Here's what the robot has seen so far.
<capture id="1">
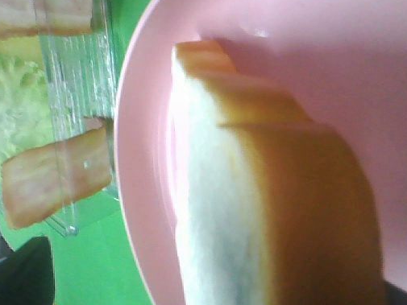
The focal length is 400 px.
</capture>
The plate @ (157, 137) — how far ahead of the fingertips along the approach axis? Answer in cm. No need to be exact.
11cm along the approach axis.
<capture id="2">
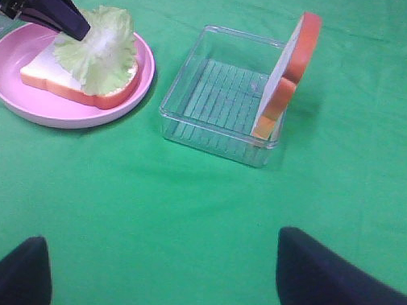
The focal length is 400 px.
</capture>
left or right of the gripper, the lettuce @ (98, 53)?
Confirmed: left.
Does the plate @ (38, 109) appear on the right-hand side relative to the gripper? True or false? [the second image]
false
